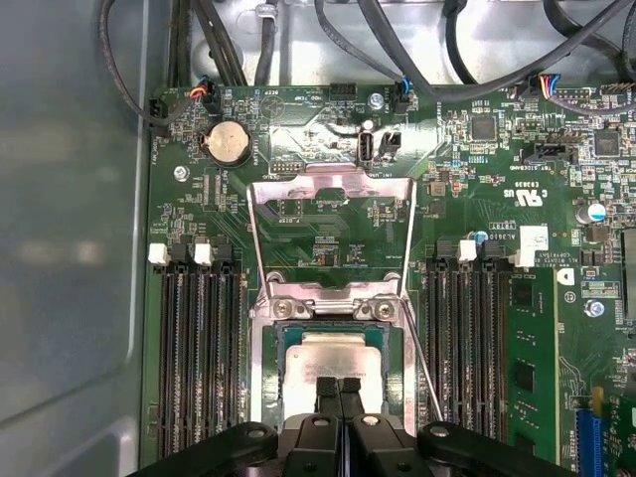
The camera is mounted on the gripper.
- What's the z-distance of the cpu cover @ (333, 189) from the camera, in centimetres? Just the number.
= 18.0
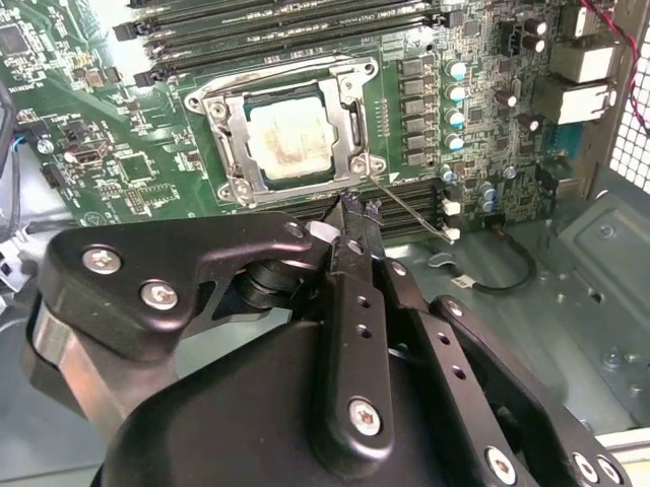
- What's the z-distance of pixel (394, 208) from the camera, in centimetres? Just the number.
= 25.8
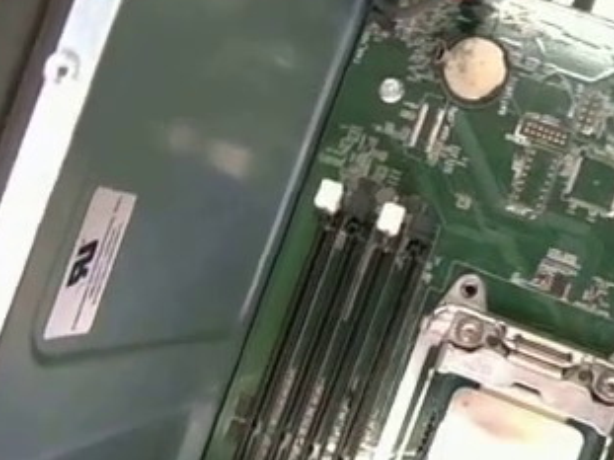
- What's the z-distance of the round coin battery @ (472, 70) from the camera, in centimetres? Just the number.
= 24.5
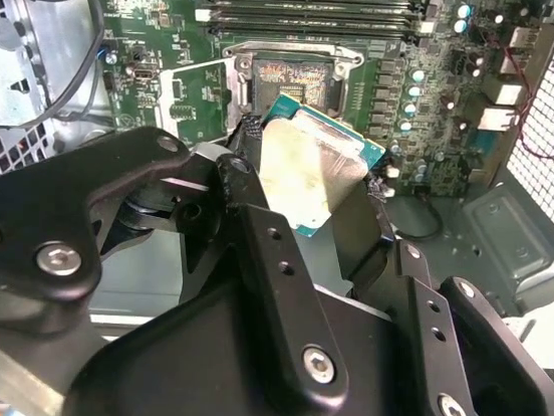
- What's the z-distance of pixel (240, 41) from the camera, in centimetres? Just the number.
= 28.1
